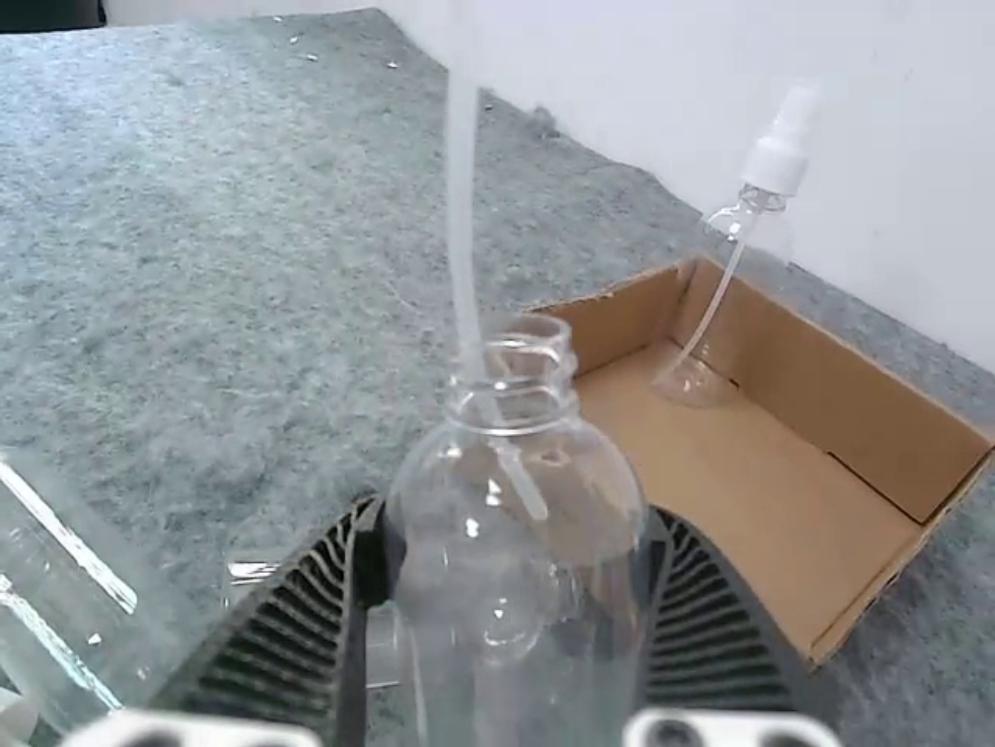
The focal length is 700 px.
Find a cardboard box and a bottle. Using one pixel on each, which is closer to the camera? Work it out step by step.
Cardboard box: at (830, 467), depth ≈ 32.4 cm
Bottle: at (520, 598), depth ≈ 10.8 cm
Comparison: 10.8 < 32.4
Closer: bottle
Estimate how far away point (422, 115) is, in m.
0.540
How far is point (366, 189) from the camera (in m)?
0.441
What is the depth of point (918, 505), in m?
0.302
